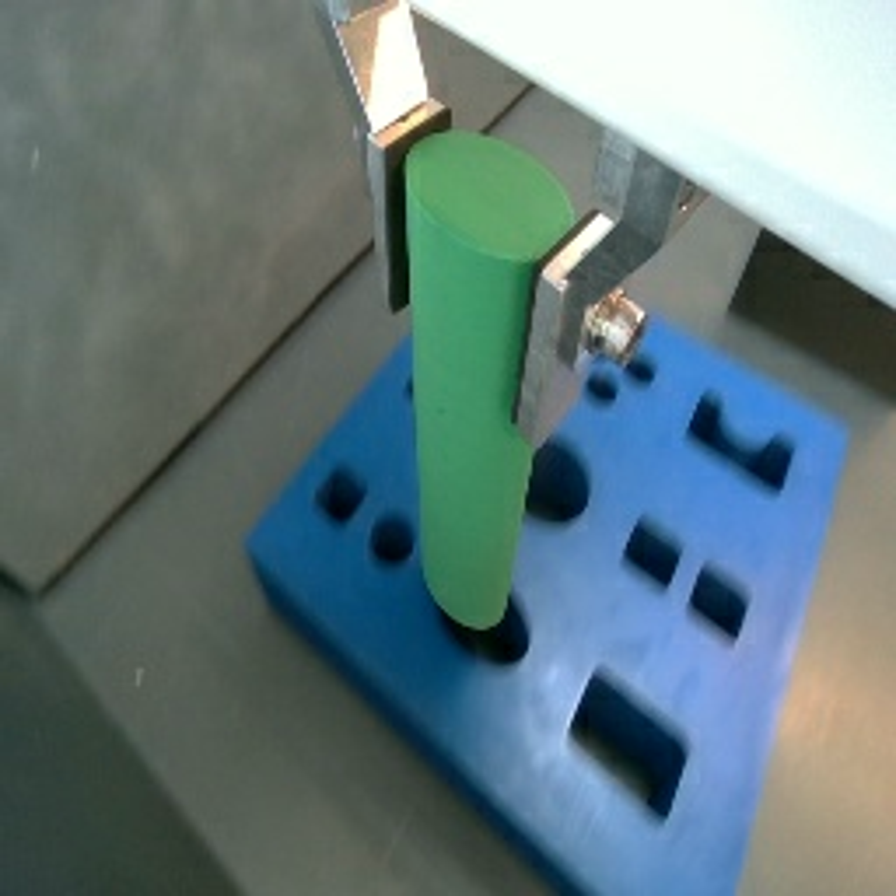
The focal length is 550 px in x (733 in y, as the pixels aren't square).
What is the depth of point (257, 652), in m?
0.290
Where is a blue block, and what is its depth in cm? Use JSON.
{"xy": [673, 533], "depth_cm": 26.6}
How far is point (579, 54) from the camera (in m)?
0.078
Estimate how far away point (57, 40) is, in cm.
31.0
